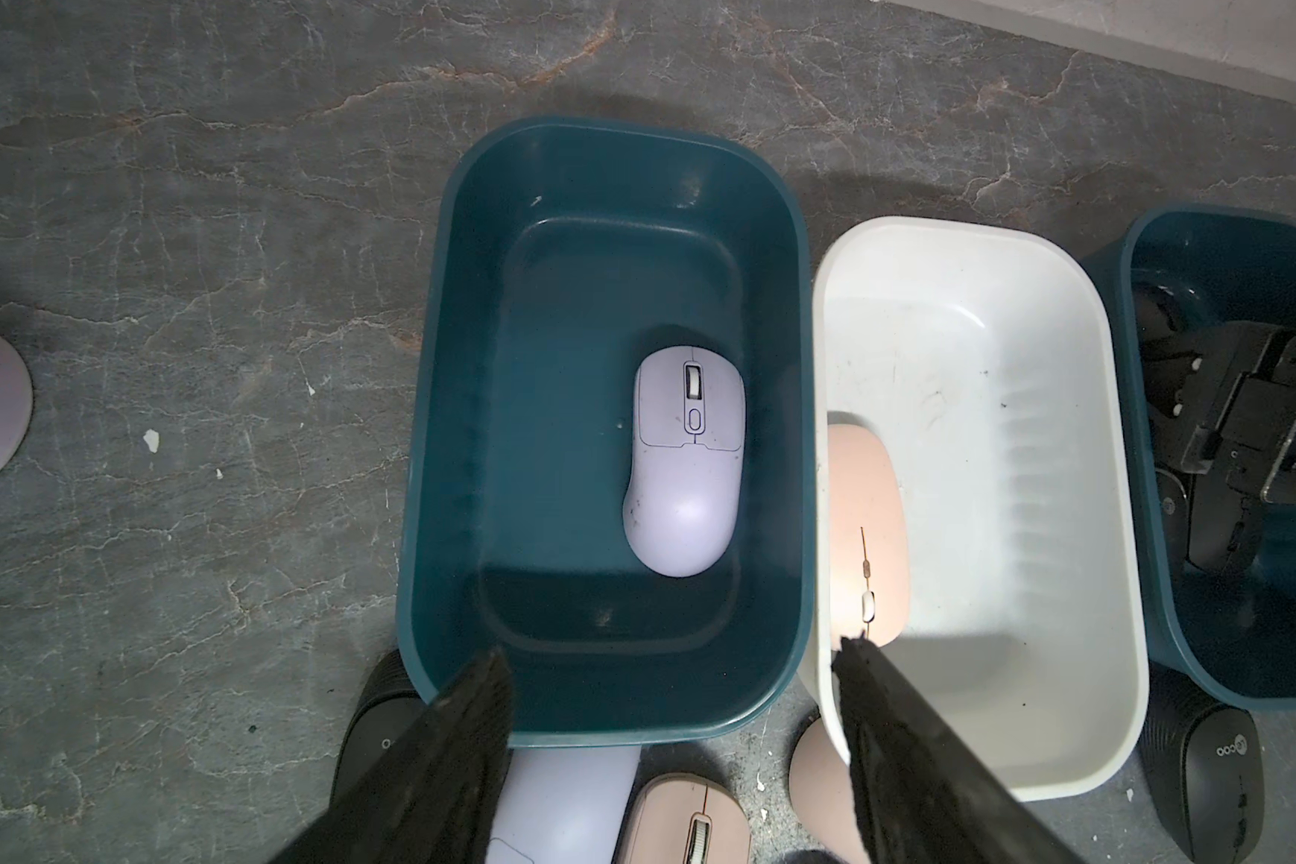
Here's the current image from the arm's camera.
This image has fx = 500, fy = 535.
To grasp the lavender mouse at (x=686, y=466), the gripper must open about 2.1 in.
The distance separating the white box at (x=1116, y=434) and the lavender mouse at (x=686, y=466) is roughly 8.3 in.
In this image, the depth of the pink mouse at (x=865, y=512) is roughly 10.2 in.
